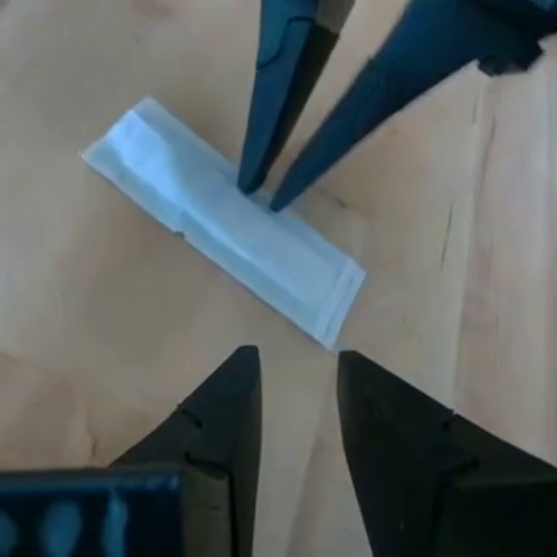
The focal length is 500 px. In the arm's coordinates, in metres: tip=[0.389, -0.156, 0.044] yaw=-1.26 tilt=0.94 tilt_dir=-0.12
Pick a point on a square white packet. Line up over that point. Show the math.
Square white packet: pixel (157, 161)
Going straight down, the gripper lands at: (243, 399)
Offset right in the picture: about -0.031 m
Offset up in the picture: about 0.066 m
Picture right, in the arm's axes = (cos(yaw), sin(yaw)) = (cos(-1.26), sin(-1.26)) = (0.306, -0.952)
Picture up, in the arm's axes = (-sin(yaw), cos(yaw)) = (0.952, 0.306)
Move = offset right * picture right + offset up * picture up = -0.031 * (0.306, -0.952) + 0.066 * (0.952, 0.306) = (0.053, 0.050) m
New position = tip + move = (0.389, -0.156) + (0.053, 0.050) = (0.442, -0.106) m
Length of the move = sqrt(0.053^2 + 0.050^2) = 0.073 m
Lined up already (within 0.02 m)? 0.073 >= 0.02, so no
